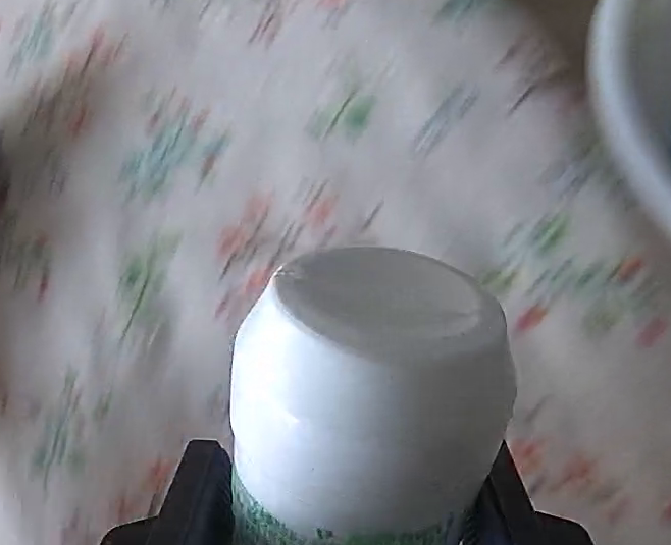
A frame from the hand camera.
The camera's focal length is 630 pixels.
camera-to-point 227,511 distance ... 109 millimetres
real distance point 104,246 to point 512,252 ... 148 millimetres
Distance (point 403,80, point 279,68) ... 49 millimetres
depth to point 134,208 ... 260 millimetres
